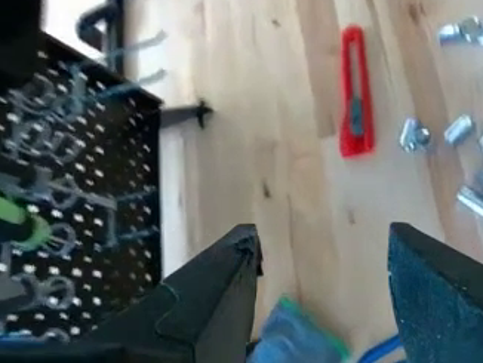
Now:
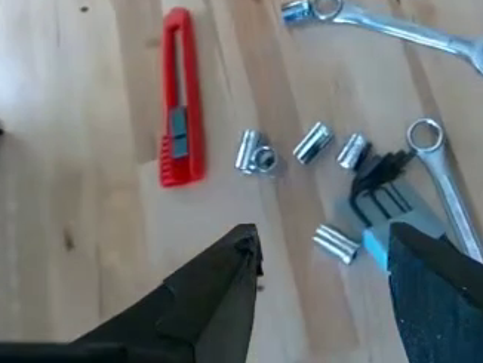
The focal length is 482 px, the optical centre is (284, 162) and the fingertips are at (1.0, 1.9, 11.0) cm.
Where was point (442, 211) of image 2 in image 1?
out of view
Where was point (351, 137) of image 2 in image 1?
out of view
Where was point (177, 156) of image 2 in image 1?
[354, 134]
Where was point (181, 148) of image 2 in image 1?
[357, 129]
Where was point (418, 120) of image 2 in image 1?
out of view
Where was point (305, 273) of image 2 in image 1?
[451, 220]
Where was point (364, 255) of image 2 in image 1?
out of view
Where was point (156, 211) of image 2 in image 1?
[335, 172]
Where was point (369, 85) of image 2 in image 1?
out of view
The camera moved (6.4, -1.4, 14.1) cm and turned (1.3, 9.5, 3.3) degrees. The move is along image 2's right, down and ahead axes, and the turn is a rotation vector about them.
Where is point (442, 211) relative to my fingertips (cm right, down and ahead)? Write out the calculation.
Same point in image 1: out of view, so can't triangulate
Depth by eye ≈ 28.2 cm
Right of the camera = (x − centre x) × depth / focal length = (442 − 284) × 28.2 / 482 = 9.2 cm
Down from the camera = (y − centre y) × depth / focal length = (211 − 162) × 28.2 / 482 = 2.9 cm
Offset = (right, down, depth) − fingertips = (9.2, 2.9, 28.2) − (1.0, 1.9, 11.0) = (8.2, 1.0, 17.2) cm
Between the fingers? no
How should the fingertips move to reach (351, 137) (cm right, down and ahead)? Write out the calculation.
Same point in image 1: out of view, so can't triangulate
Depth by eye ≈ 29.9 cm
Right of the camera = (x − centre x) × depth / focal length = (351 − 284) × 29.9 / 482 = 4.2 cm
Down from the camera = (y − centre y) × depth / focal length = (137 − 162) × 29.9 / 482 = -1.6 cm
Offset = (right, down, depth) − fingertips = (4.2, -1.6, 29.9) − (1.0, 1.9, 11.0) = (3.2, -3.5, 18.9) cm
Between the fingers? no
